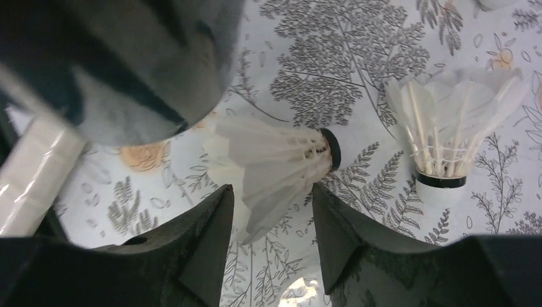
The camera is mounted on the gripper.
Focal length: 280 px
Find the distance between the spot at pixel x=353, y=101 and the camera. Round it.
About 18 centimetres.
Find the distance between the spot at pixel x=275, y=100 and the camera. Round it.
About 17 centimetres.
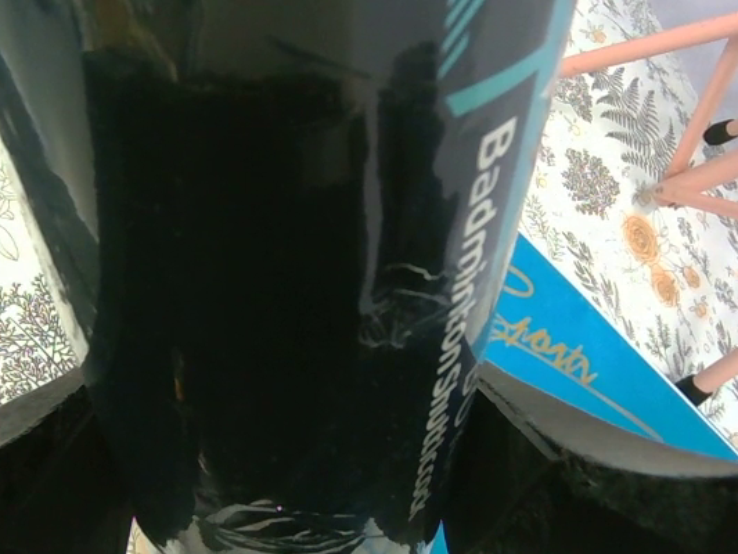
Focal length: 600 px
Find the distance between the spot at pixel x=114, y=342 and the camera. Round it.
About 7 centimetres.
Find the distance between the spot at pixel x=572, y=213 and the camera. Round it.
About 46 centimetres.
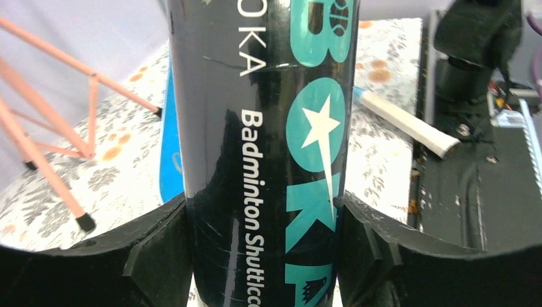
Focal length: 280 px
Find the distance between the spot at pixel x=45, y=78 and the camera. Round it.
About 60 centimetres.
Find the distance between the spot at pixel x=314, y=228 and the camera. Round it.
About 9 centimetres.
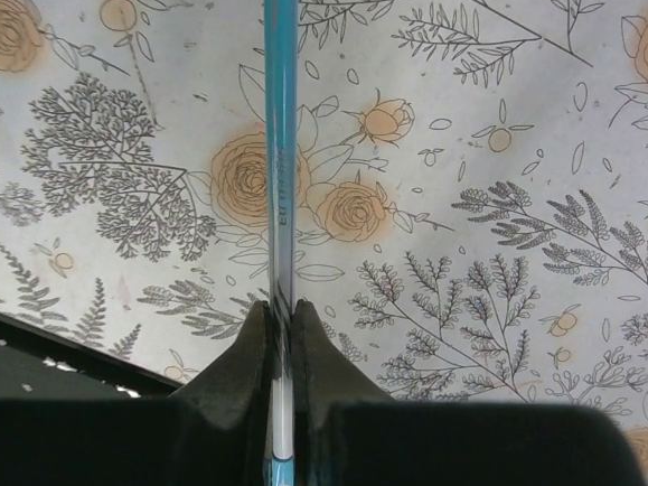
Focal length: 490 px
Find the distance between the spot at pixel x=420, y=62 and the camera. Round it.
About 18 centimetres.
Find the distance between the spot at pixel x=397, y=86 and the camera. Round it.
About 19 centimetres.
